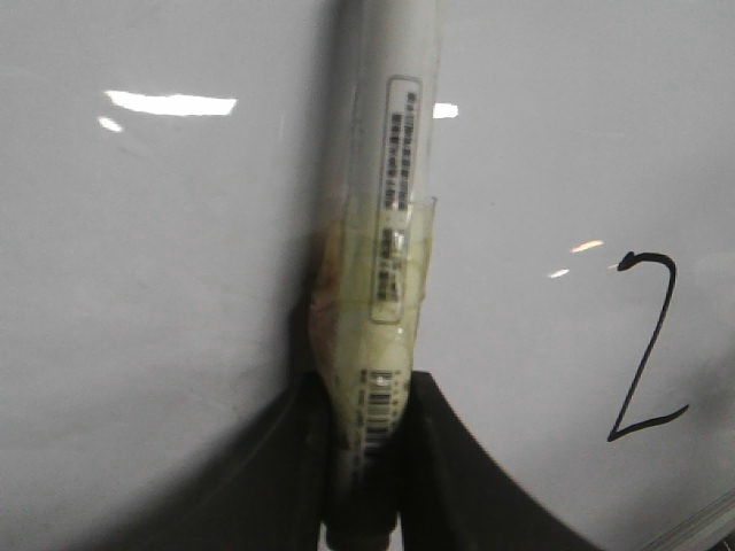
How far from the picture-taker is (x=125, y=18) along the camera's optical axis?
0.08 meters

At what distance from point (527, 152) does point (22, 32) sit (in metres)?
0.10

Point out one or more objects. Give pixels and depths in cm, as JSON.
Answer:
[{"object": "marker", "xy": [384, 231], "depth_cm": 9.4}, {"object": "grey ledge", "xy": [699, 522], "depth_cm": 25.9}]

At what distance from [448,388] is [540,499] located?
67 millimetres

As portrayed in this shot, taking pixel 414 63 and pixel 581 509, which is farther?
pixel 581 509

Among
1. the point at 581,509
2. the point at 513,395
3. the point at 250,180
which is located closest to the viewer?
the point at 250,180

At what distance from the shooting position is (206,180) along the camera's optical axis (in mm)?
95

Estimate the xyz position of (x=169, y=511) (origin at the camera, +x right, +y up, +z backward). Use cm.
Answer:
(-3.7, -4.8, -10.5)

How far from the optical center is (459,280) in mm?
134

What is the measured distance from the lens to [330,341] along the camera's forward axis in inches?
3.89

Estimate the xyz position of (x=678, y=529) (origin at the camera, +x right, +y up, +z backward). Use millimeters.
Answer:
(136, -121, -250)

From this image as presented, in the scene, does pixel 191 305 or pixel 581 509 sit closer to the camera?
pixel 191 305

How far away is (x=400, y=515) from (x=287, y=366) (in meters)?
0.03

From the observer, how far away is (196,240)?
97 mm

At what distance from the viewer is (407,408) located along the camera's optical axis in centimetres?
9.8

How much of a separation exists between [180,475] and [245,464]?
3.4 centimetres

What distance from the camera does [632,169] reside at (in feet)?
0.54

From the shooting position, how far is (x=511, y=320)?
149 mm
